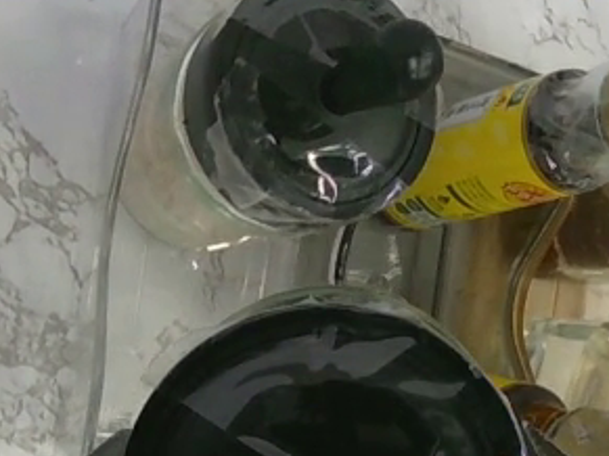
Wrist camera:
Which lies at the greater depth: the spot at pixel (595, 153) or the spot at pixel (214, 272)?
The spot at pixel (214, 272)
Calculate the distance from the spot at pixel (595, 153) to the spot at pixel (331, 195).
Approximately 7.8cm
Is the spot at pixel (471, 260) nearer to the camera than the spot at pixel (331, 195), or the other way round?
The spot at pixel (331, 195)
Which one is closer up, the spot at pixel (394, 325) or the spot at pixel (137, 377)?
The spot at pixel (394, 325)
